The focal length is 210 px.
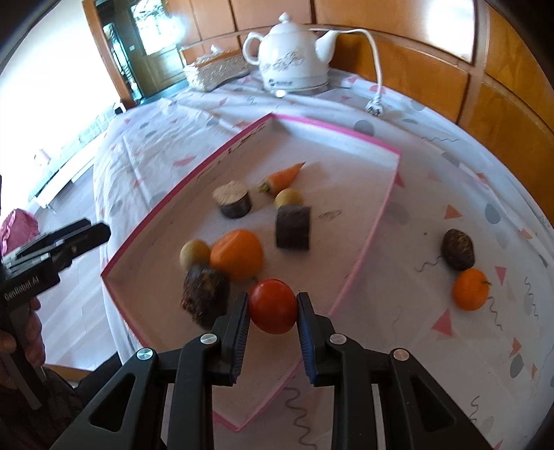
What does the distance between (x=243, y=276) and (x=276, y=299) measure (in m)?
0.05

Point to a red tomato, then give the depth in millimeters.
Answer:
[273,305], 106 millimeters

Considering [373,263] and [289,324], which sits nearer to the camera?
[289,324]

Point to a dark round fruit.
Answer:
[457,249]

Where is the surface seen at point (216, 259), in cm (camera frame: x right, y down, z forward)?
(-3.9, 1.3, 14.8)

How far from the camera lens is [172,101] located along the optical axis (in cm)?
49.7

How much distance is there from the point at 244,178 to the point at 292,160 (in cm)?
6.2

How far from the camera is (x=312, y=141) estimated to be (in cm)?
25.5

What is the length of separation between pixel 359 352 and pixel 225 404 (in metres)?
0.12

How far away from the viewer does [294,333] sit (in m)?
0.14

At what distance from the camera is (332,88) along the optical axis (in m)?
0.37

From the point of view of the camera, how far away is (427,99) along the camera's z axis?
0.837ft

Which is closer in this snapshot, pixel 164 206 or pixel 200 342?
pixel 200 342

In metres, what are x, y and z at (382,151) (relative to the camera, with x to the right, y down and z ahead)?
(0.127, -0.104, 0.206)

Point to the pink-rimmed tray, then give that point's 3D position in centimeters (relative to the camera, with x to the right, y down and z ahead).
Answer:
(328,128), at (7.0, -14.1, 23.2)

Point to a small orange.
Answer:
(471,289)

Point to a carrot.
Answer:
(282, 176)

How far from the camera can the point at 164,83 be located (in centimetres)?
278.4

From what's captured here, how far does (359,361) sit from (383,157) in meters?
0.23

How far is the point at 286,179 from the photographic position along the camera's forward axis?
0.20 m

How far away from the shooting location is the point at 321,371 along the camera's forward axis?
0.06 m
